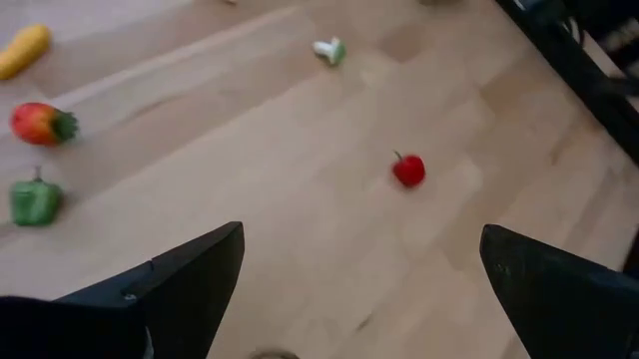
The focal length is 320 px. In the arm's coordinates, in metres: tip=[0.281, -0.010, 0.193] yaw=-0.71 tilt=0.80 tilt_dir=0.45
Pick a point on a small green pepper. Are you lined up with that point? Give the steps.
Small green pepper: pixel (36, 194)
Spot straight below the gripper: (248, 280)
Gap right in the picture ≈ -0.159 m
Gap up in the picture ≈ 0.053 m
Picture right, in the arm's axes = (cos(yaw), sin(yaw)) = (cos(-0.71), sin(-0.71)) = (0.758, -0.652)
Picture up, in the arm's axes = (-sin(yaw), cos(yaw)) = (0.652, 0.758)
Move = gap right · picture right + gap up · picture up = -0.159 · (0.758, -0.652) + 0.053 · (0.652, 0.758) = (-0.086, 0.144) m
Goal = tip + move = (0.281, -0.010) + (-0.086, 0.144) = (0.195, 0.134) m
Distance to move = √((-0.086)² + 0.144²) = 0.168 m
Lined up (within 0.02 m)? 0.168 ≥ 0.02, so no
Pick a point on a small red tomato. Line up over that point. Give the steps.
Small red tomato: pixel (409, 170)
Spot straight below the gripper: (248, 280)
Gap right in the picture ≈ 0.161 m
Gap up in the picture ≈ 0.118 m
Picture right, in the arm's axes = (cos(yaw), sin(yaw)) = (cos(-0.71), sin(-0.71)) = (0.758, -0.652)
Picture up, in the arm's axes = (-sin(yaw), cos(yaw)) = (0.652, 0.758)
Move = gap right · picture right + gap up · picture up = 0.161 · (0.758, -0.652) + 0.118 · (0.652, 0.758) = (0.199, -0.016) m
Goal = tip + move = (0.281, -0.010) + (0.199, -0.016) = (0.480, -0.026) m
Distance to move = √(0.199² + (-0.016)²) = 0.200 m
Lined up already (within 0.02 m)? 0.200 ≥ 0.02, so no
